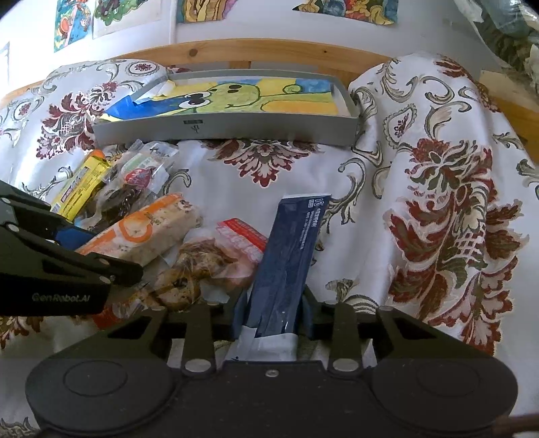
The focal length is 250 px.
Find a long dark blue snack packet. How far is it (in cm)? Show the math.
Position in the image: (283, 268)
Edge pixels: (262, 257), (308, 269)
Apparent span = sqrt((308 - 262)^2 + (269 - 257)^2) = 48 px
Actual span ≈ 2.9 cm
Distance from the camera = focal length * actual span / apparent span = 250 * 2.9 / 48 = 15.1 cm
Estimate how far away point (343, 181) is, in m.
0.229
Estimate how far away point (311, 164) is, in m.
0.248
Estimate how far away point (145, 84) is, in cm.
38.2
